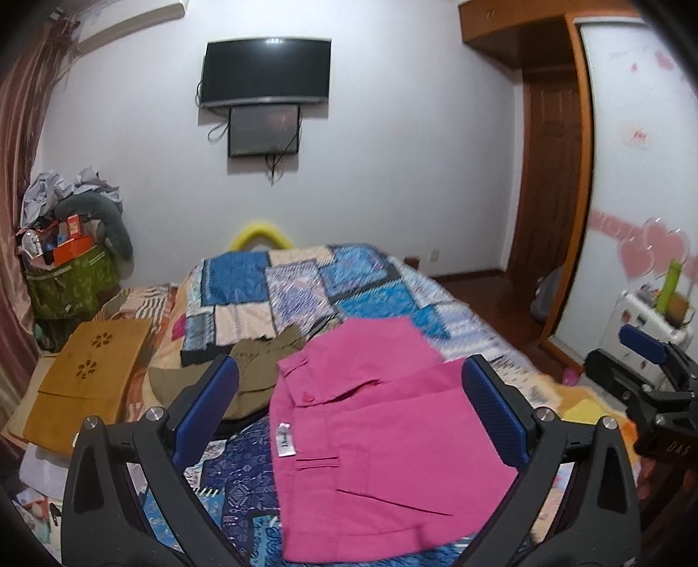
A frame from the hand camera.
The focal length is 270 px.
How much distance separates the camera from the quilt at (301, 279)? Around 82.1 cm.
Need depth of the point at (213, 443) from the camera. Around 34.4 cm.
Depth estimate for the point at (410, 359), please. Around 47.2 cm.
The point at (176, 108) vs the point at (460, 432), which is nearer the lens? The point at (460, 432).
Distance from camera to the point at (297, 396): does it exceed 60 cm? No.
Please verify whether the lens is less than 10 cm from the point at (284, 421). No.
